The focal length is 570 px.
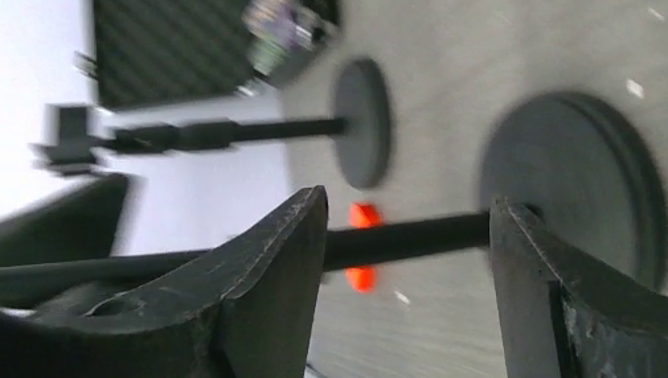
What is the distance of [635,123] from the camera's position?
0.672ft

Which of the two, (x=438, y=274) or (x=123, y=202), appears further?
(x=438, y=274)

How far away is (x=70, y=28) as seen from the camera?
30.00 inches

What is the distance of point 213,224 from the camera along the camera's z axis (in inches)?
30.90

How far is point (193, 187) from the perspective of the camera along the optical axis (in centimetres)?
78.3

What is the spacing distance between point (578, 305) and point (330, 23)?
0.457m

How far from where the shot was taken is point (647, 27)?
7.61 inches

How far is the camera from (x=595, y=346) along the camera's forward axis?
0.194 ft

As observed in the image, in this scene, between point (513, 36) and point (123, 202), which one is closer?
point (123, 202)

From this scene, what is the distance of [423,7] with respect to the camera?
0.358 metres

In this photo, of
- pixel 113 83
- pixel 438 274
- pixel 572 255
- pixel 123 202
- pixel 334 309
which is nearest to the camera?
pixel 572 255

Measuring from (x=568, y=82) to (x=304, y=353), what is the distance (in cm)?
17.4

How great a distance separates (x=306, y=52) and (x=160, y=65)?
0.244m

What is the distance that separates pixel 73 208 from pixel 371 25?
27.9cm

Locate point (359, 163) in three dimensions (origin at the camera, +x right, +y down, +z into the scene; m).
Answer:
(0.021, -0.021, 0.456)

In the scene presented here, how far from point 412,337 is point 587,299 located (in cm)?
37.1

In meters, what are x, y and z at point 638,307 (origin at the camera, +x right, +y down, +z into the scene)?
(0.040, 0.016, 0.071)

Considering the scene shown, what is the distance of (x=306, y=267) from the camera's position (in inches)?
5.04

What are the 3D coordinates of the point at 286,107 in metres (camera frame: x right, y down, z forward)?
(-0.057, -0.103, 0.727)

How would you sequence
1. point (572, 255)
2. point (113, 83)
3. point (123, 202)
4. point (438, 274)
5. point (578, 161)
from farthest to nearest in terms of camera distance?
1. point (113, 83)
2. point (438, 274)
3. point (123, 202)
4. point (578, 161)
5. point (572, 255)

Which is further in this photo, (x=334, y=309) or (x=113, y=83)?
(x=113, y=83)

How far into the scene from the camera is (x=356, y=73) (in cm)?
44.8

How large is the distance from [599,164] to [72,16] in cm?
73.4
